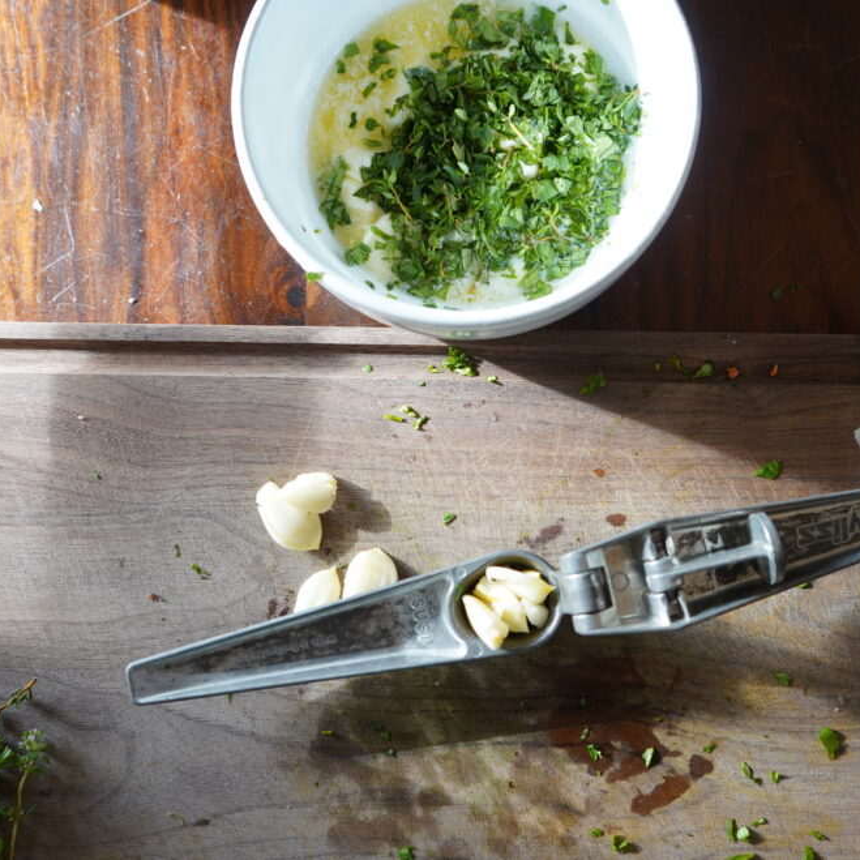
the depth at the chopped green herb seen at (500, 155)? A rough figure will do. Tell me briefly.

Roughly 0.52 m from the viewpoint.

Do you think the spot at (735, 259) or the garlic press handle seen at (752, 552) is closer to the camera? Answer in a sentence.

The closer one is the garlic press handle seen at (752, 552).

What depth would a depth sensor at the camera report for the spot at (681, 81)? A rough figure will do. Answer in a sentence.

I'd estimate 0.48 m.

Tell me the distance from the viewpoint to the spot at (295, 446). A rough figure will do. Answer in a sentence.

That's 0.54 m.

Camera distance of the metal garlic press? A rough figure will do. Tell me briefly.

0.48 m from the camera.

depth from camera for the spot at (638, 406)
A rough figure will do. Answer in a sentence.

The depth is 0.54 m.

